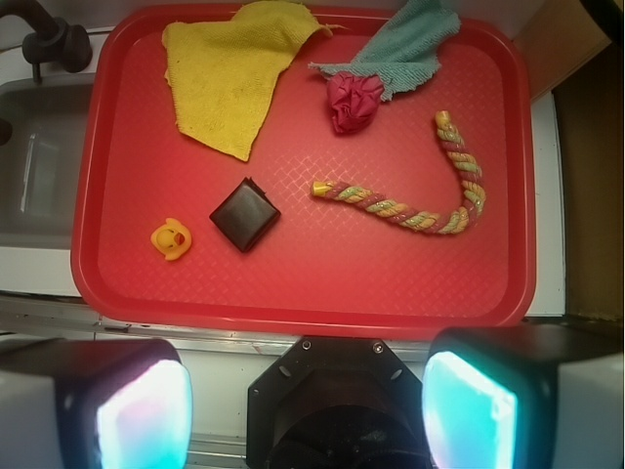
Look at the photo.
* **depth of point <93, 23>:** 32.4 cm
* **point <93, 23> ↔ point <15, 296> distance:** 30.2 cm
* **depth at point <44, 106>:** 32.0 cm
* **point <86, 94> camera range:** 31.8 cm
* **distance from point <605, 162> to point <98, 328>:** 48.8 cm
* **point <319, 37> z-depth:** 31.1 cm
